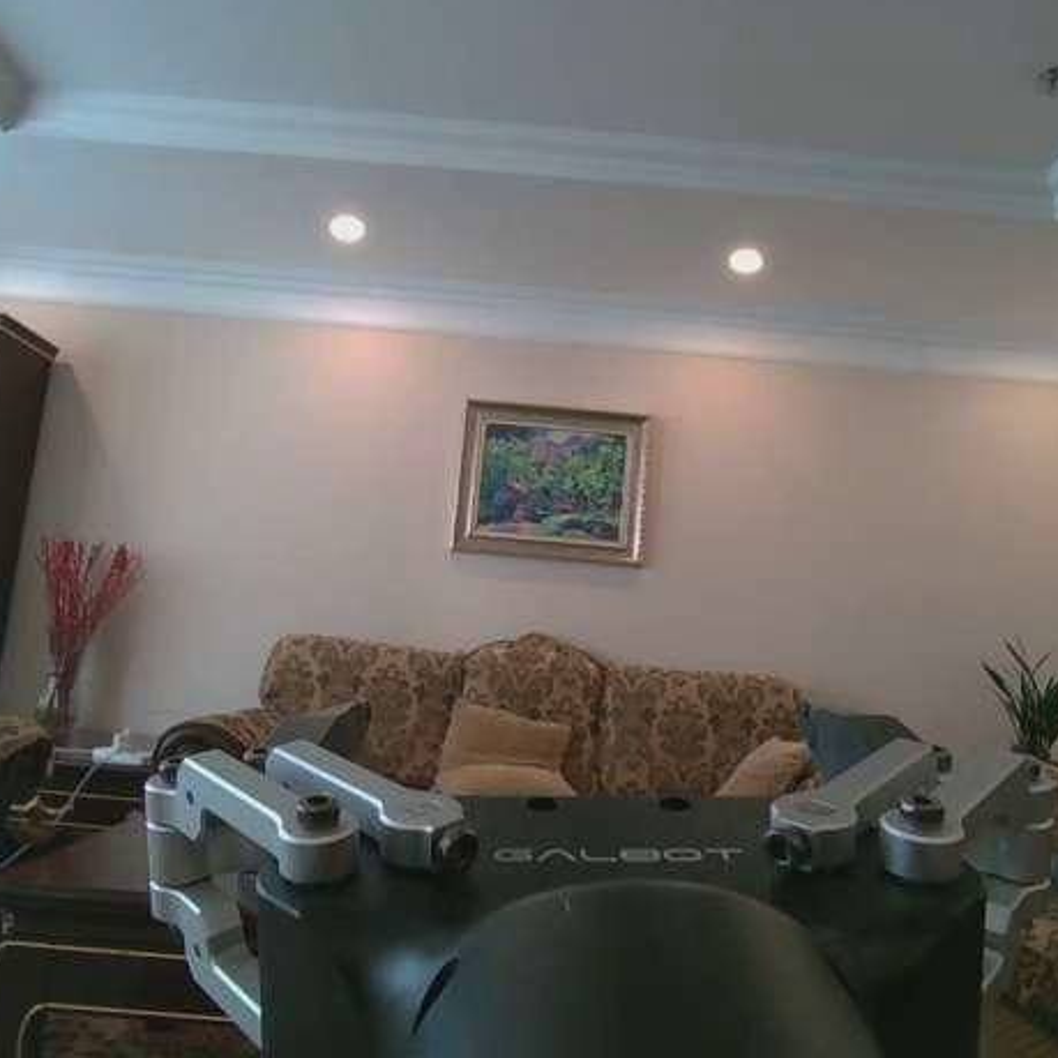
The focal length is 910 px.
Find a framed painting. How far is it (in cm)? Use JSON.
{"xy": [556, 480], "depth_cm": 379.6}
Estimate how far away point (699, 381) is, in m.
3.89
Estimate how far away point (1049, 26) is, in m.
2.30
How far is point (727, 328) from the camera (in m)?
3.93
